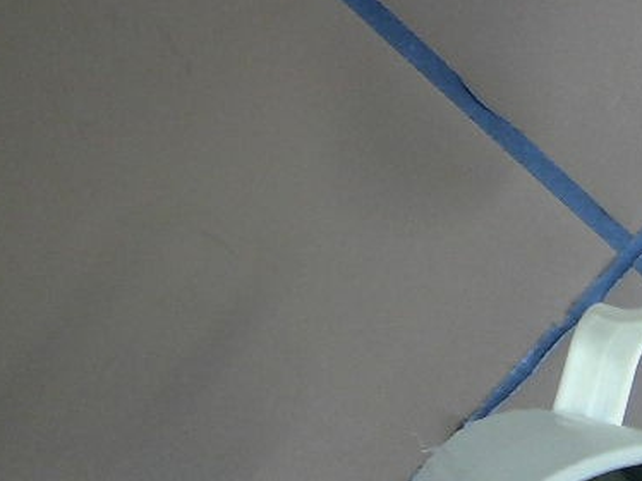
1. Where along the depth axis is the point at [181, 88], counting from the camera? [mm]
From the viewpoint of this photo, the point at [181, 88] is 323 mm away.
2. distance from camera to the point at [417, 212]? [mm]
The point at [417, 212] appears at a camera distance of 339 mm.
3. Q: distance between the point at [460, 361] and the point at [181, 88]? [mm]
The point at [460, 361] and the point at [181, 88] are 168 mm apart.
4. What's the distance from my viewpoint to the point at [335, 102]? [mm]
The range from the camera to the point at [335, 102] is 327 mm.
